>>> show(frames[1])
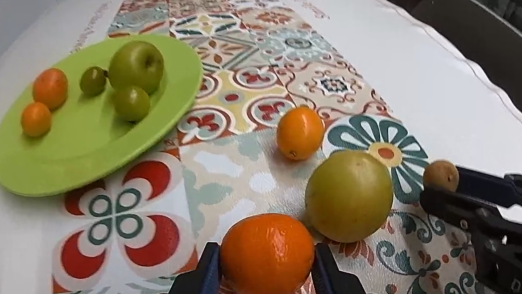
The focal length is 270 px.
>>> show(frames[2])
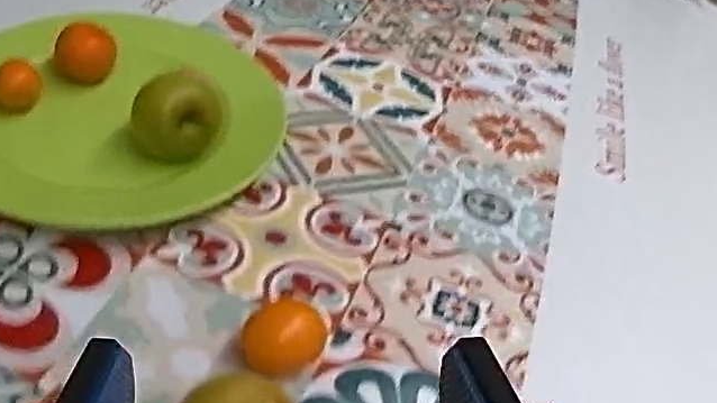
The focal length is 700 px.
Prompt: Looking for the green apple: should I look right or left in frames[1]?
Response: left

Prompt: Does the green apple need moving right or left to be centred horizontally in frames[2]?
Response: right

